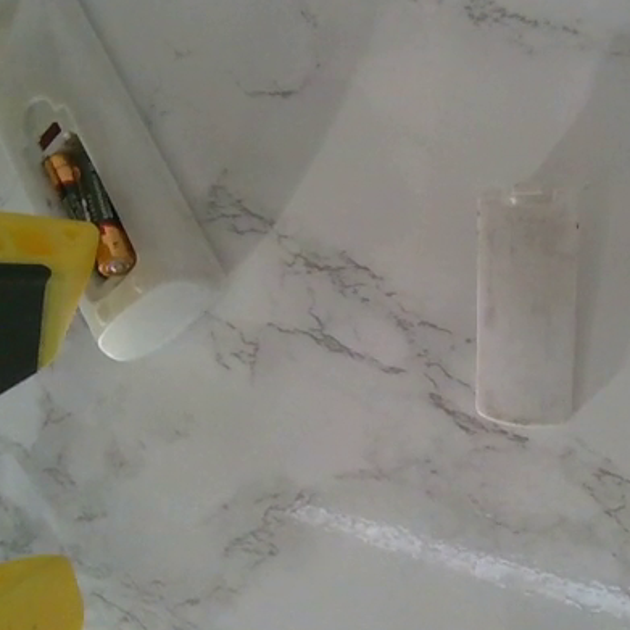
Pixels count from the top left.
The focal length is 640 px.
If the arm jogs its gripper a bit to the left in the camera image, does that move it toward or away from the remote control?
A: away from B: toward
B: toward
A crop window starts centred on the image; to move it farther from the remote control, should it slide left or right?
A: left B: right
B: right
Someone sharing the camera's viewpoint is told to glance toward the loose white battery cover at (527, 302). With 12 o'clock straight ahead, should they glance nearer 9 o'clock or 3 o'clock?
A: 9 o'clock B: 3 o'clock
B: 3 o'clock
